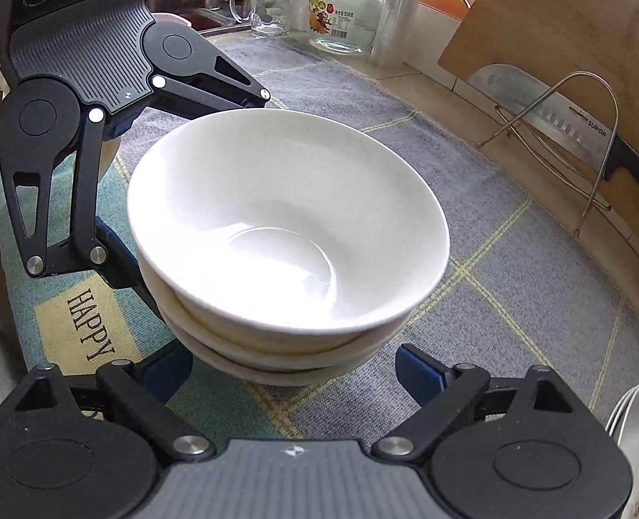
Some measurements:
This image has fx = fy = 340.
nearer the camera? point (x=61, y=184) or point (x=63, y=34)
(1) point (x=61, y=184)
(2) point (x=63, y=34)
2
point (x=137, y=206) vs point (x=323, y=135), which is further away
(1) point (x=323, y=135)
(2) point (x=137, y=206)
1
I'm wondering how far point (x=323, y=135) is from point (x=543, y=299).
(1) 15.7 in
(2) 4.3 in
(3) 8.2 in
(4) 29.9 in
3
